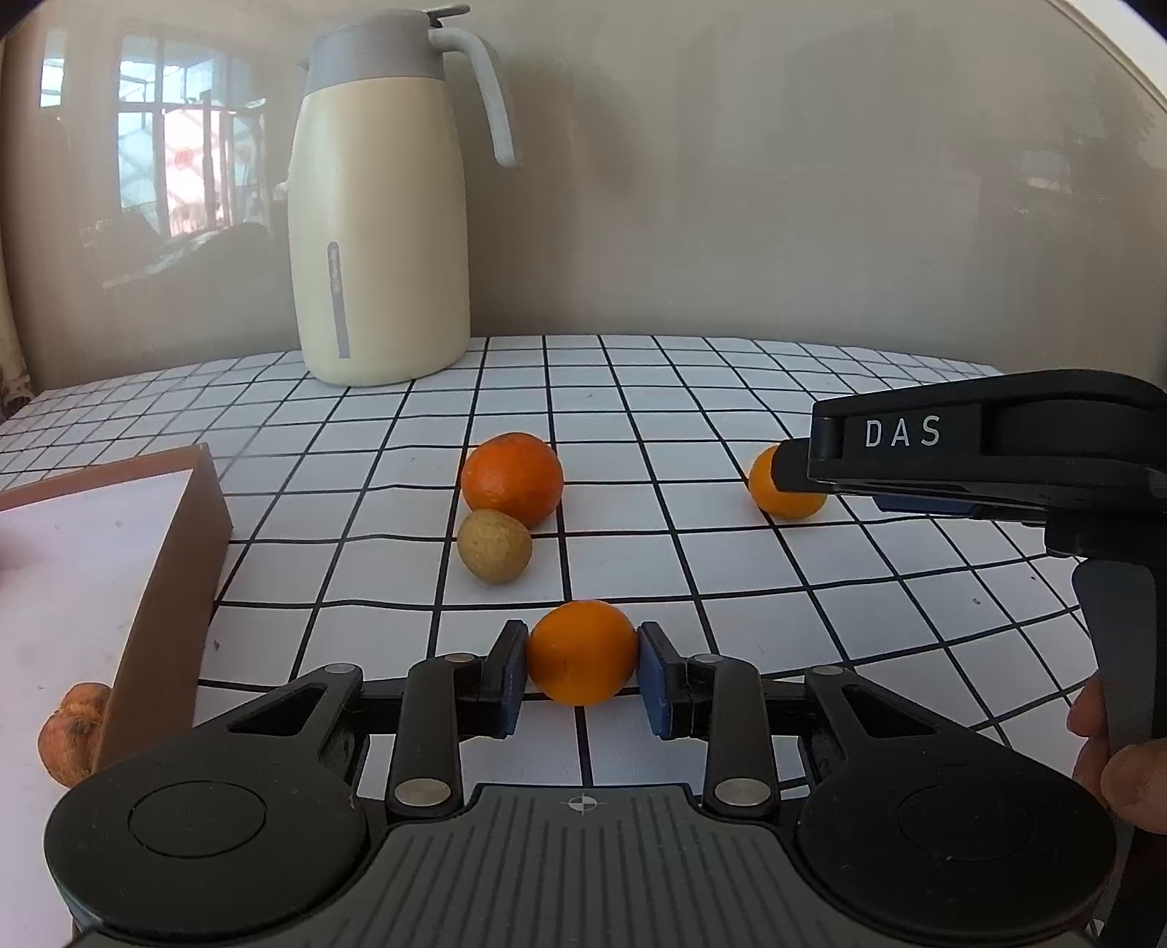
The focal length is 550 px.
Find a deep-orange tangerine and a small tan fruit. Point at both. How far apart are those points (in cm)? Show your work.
Deep-orange tangerine: pixel (512, 478), depth ≈ 21.0 cm
Small tan fruit: pixel (494, 545), depth ≈ 18.7 cm
Offset across the image ≈ 2.4 cm
Depth offset = 21.0 − 18.7 = 2.3 cm
Straight-line distance = √(offset across the image² + depth offset²) = √(2.4² + 2.3²) = 3.3 cm
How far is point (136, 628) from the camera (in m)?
0.109
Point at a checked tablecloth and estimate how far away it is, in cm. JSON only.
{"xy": [729, 553], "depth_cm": 21.9}
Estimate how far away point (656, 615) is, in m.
0.189
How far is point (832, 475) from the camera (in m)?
0.117
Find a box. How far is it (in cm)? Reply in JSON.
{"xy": [171, 583], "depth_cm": 13.9}
